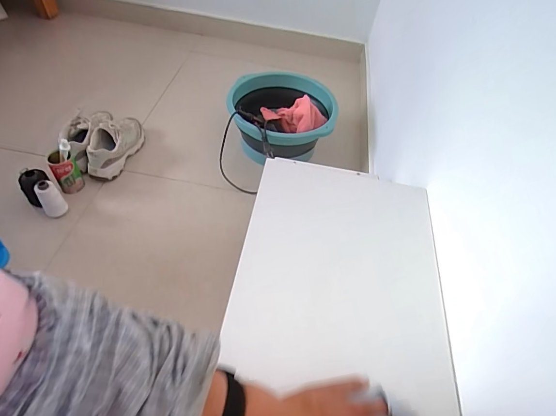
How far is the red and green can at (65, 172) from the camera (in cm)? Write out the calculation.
Edge pixels: (54, 150), (77, 192)
Actual size ≈ 13.5 cm
Size in pixels = √((77 - 54)² + (192 - 150)²) = 48 px
Focal length ≈ 350 px
Depth = focal length · actual size / size in pixels = 350 · 13.5 / 48 = 98.4 cm
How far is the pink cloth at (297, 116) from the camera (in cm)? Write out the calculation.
Edge pixels: (265, 122), (316, 107)
Actual size ≈ 18.1 cm
Size in pixels = √((316 - 265)² + (122 - 107)²) = 53 px
Depth = focal length · actual size / size in pixels = 350 · 18.1 / 53 = 119.5 cm
